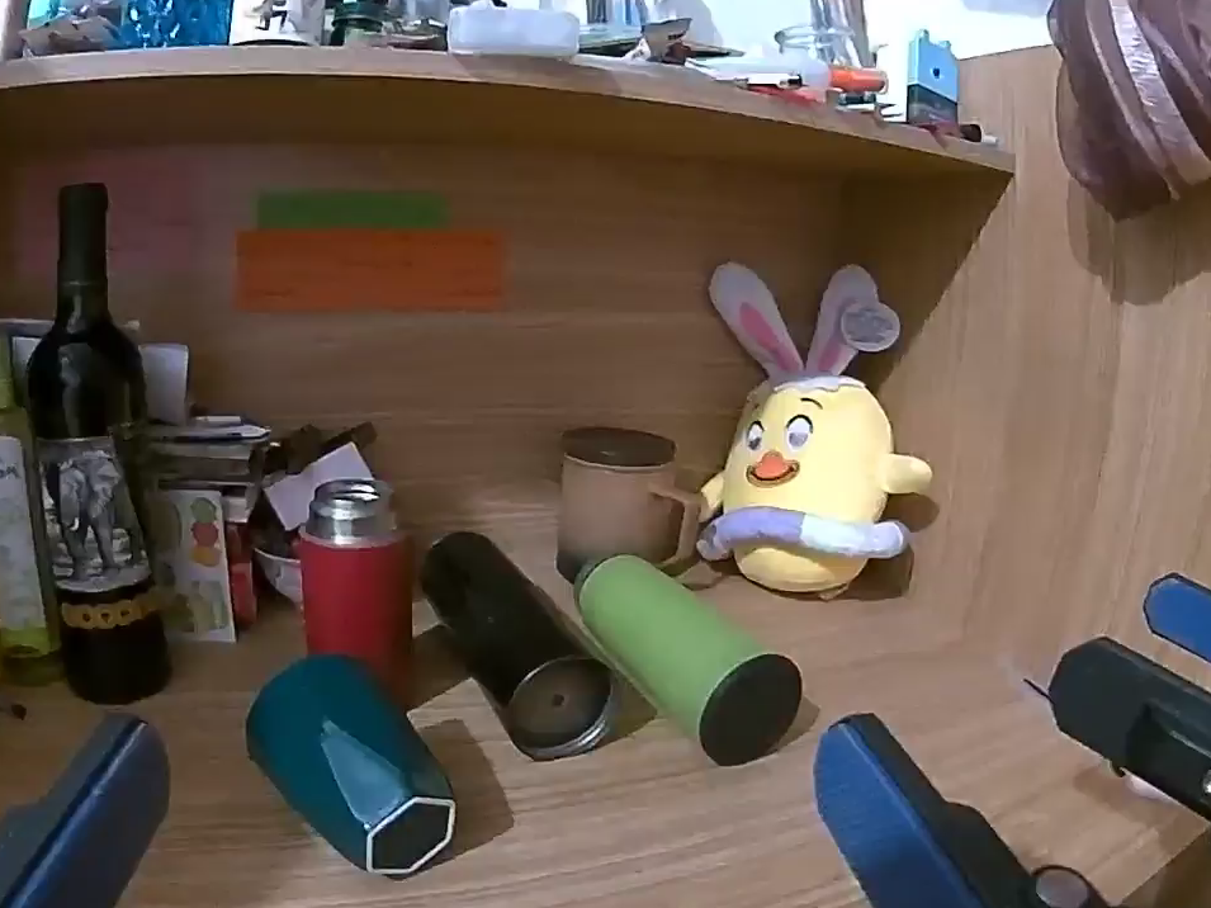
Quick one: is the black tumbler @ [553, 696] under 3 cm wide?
no
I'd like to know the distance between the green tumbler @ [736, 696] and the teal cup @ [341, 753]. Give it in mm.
197 mm
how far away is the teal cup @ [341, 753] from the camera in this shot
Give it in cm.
30.1 cm
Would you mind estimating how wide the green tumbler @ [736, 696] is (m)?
0.061 m
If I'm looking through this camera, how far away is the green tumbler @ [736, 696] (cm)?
37.1 cm
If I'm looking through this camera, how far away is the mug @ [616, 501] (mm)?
573 mm
